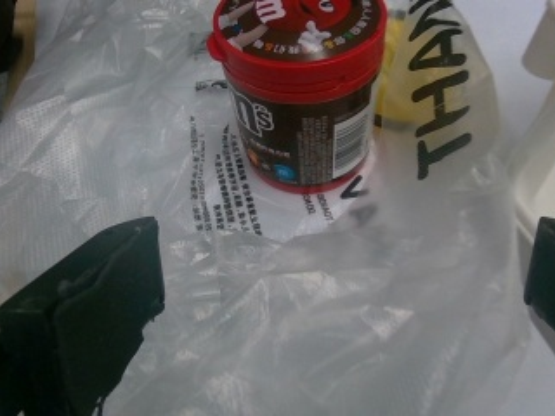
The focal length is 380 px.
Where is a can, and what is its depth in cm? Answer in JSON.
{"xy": [299, 47], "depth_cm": 12.3}
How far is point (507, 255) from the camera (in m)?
0.10
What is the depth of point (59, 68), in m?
0.19
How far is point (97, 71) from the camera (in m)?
0.18
